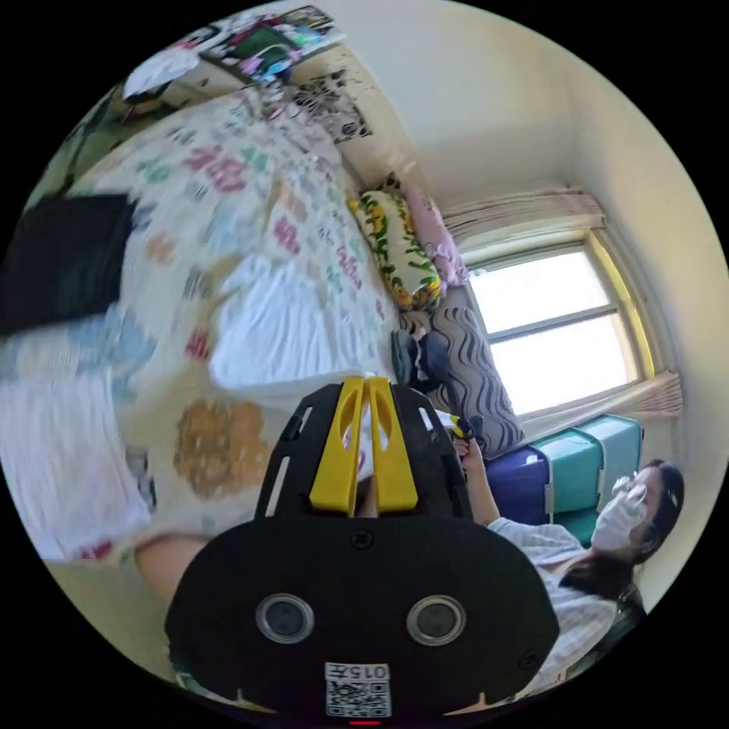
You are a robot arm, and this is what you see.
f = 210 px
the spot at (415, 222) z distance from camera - 1.24 m.
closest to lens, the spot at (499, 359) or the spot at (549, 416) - The spot at (549, 416).
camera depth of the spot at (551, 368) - 1.36 m.
